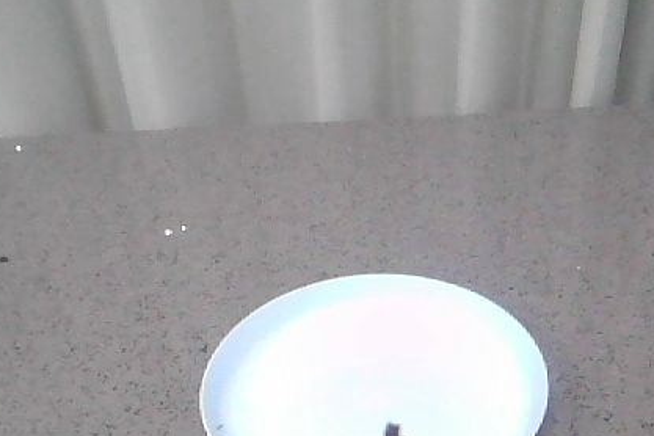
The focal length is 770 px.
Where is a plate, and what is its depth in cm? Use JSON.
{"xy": [352, 355], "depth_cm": 45.7}
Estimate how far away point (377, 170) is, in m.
0.636
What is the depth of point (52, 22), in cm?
65.6
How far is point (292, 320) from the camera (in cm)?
47.2
